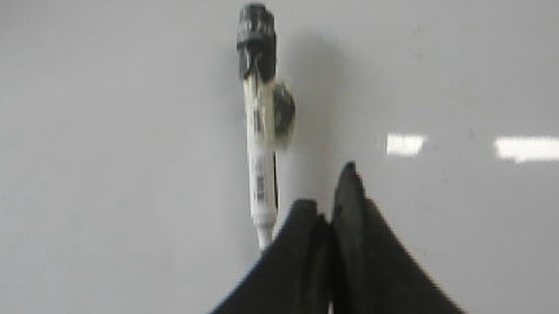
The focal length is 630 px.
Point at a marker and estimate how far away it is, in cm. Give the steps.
Location: (255, 30)
Edge pixels: (256, 4), (258, 238)
Apparent span = sqrt((258 - 256)**2 + (238 - 4)**2) = 234 px
Physical span ~ 12.5 cm
Distance from the camera = focal length * physical span / apparent span = 630 * 12.5 / 234 = 33.7 cm
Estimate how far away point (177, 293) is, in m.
0.347
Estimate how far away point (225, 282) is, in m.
0.348
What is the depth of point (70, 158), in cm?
35.8
